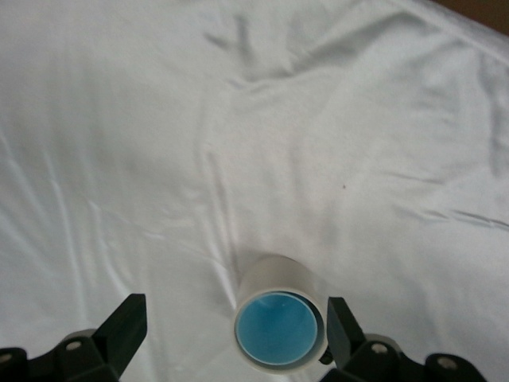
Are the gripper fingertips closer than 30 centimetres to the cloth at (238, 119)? yes
